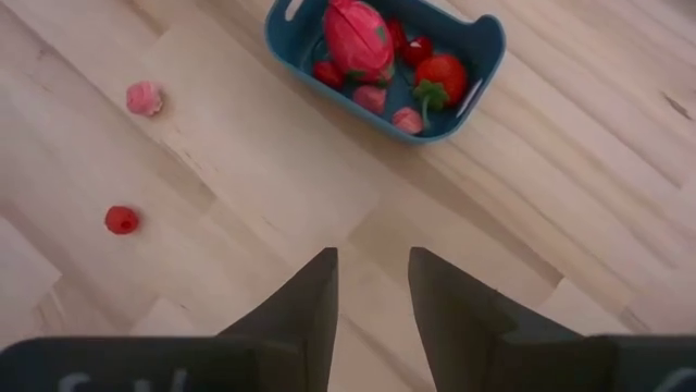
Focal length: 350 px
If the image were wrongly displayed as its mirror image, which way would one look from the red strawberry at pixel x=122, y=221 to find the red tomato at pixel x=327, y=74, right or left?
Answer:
left
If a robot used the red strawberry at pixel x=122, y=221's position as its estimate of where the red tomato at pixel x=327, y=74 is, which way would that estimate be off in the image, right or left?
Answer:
left
